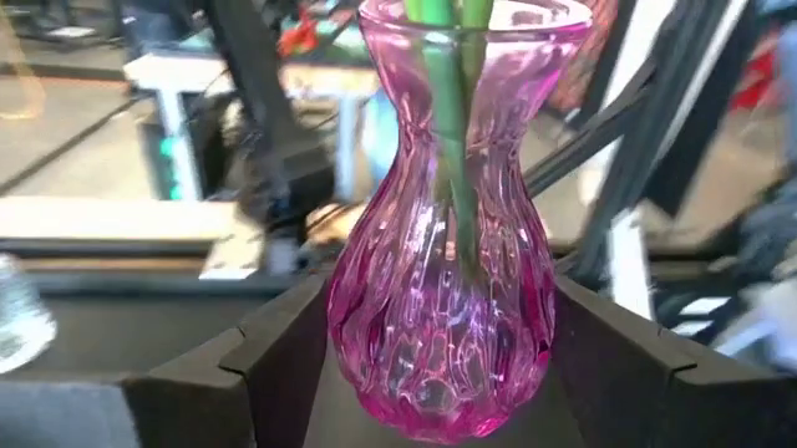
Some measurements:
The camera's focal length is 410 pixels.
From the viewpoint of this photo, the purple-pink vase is 89 millimetres away.
